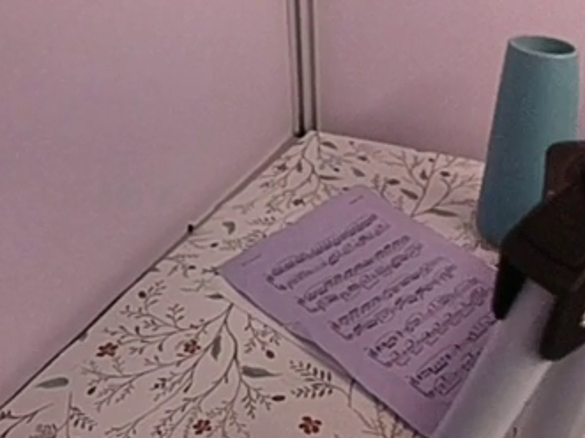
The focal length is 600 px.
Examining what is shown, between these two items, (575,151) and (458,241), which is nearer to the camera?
(575,151)

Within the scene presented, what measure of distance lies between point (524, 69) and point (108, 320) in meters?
0.45

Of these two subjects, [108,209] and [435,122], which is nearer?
[108,209]

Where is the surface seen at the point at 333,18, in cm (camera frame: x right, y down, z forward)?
(6.0, -28.8, 83.5)

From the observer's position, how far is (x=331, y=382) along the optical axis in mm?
468

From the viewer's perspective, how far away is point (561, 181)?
11.7 cm

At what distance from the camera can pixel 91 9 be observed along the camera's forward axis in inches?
18.58

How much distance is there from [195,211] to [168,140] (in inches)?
4.17

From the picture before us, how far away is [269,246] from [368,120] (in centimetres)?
34.1

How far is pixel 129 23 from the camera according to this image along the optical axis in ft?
1.72

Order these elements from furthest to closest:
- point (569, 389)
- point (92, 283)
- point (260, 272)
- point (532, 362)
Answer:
point (260, 272)
point (92, 283)
point (569, 389)
point (532, 362)

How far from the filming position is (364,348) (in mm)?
495

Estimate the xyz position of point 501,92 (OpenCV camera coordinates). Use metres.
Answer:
(0.203, -0.124, 0.557)

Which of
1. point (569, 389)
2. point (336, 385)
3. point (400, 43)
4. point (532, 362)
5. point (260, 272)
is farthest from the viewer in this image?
point (400, 43)

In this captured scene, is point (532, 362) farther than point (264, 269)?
No

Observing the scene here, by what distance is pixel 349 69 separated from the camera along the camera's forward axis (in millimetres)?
865

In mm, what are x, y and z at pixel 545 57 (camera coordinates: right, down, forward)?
(229, -148, 504)

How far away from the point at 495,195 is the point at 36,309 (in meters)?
0.45

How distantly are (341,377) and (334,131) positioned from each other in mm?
525

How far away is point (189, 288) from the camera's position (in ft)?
1.89

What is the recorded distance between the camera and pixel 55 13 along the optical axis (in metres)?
0.44

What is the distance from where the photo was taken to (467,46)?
768 mm

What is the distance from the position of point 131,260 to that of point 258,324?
15.8 centimetres
